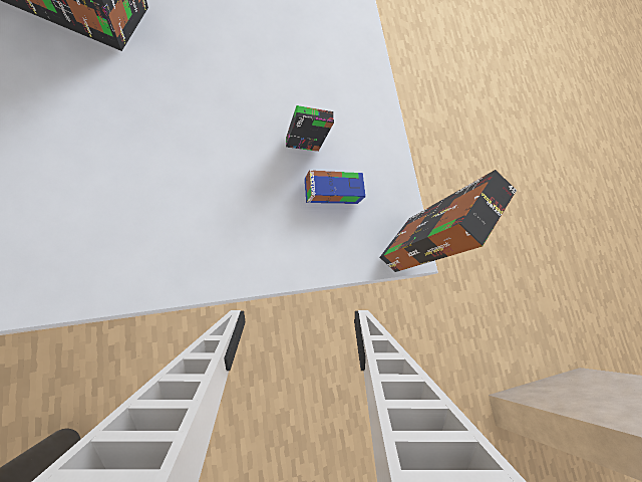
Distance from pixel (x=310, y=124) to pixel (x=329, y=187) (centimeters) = 7.0
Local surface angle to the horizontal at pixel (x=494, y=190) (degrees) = 0
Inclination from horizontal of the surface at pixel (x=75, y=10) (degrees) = 90
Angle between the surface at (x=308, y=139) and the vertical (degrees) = 0
